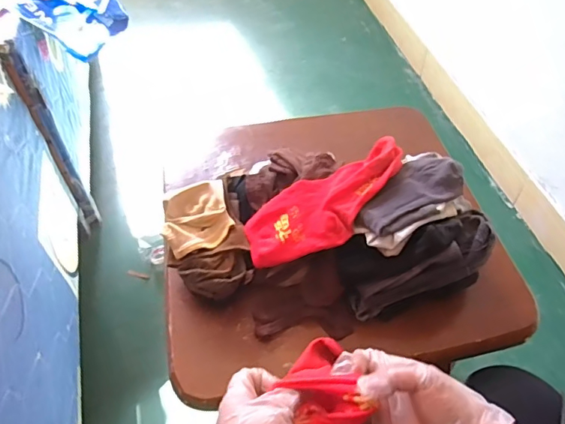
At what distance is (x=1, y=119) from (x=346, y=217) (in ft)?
1.931

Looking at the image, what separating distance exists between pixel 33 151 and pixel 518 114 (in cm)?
107.8

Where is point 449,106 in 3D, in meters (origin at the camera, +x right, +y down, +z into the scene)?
(0.523, -0.331, 1.458)

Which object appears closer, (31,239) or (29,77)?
(31,239)

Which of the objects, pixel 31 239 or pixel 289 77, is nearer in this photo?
pixel 31 239

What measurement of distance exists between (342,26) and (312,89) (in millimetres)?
361

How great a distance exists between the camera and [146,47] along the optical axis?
5.410 ft

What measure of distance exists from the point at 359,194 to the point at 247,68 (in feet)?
4.014

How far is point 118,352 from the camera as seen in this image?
1.037 meters

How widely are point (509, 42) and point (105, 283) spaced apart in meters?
1.144

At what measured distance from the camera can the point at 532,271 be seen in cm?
111.6

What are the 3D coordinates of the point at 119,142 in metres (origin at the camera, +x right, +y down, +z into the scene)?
(-0.424, -0.183, 1.314)

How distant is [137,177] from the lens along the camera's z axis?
1.294m

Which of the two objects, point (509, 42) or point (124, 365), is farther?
point (509, 42)

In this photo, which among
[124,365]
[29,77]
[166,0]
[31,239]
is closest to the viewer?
[31,239]

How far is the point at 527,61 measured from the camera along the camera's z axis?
1.128m

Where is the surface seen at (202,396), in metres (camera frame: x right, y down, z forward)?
(-0.086, 0.204, 0.549)

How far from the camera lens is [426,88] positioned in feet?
5.083

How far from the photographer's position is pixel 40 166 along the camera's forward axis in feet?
3.056

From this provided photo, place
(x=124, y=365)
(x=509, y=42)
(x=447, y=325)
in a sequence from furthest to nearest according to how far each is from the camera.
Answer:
(x=509, y=42) → (x=124, y=365) → (x=447, y=325)

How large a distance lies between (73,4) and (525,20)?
3.373 ft

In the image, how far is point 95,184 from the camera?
128.0 cm

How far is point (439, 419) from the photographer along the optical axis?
388 mm
